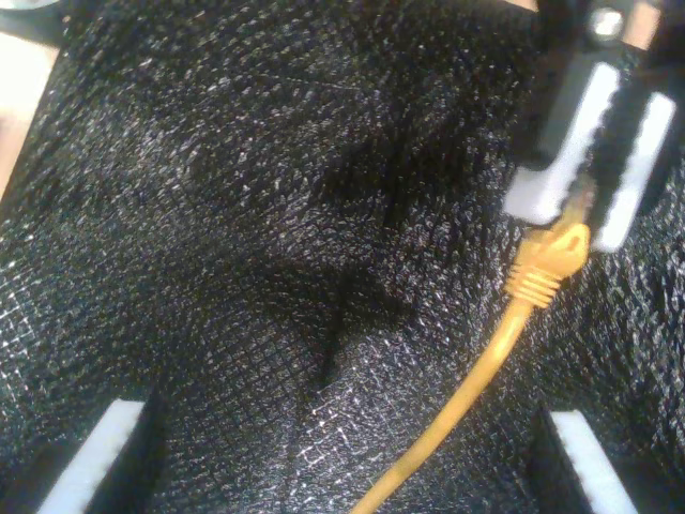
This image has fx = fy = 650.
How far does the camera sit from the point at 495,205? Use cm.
43.4 cm.
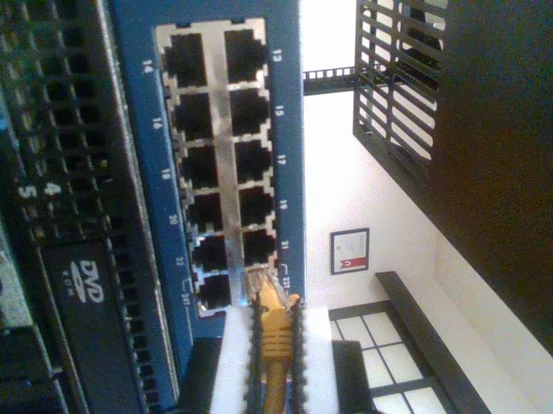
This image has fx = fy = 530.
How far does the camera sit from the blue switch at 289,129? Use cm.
14.4 cm.
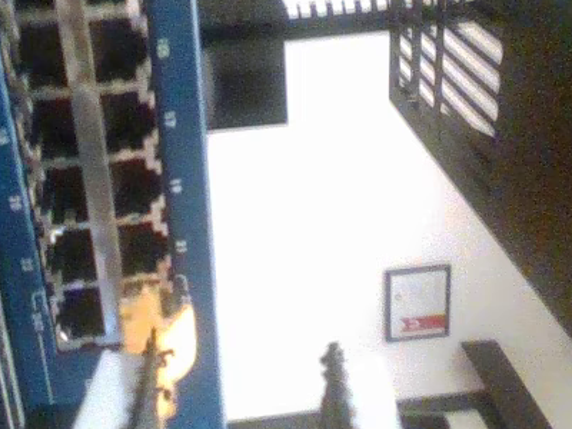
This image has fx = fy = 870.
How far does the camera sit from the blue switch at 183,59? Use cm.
16.4 cm.
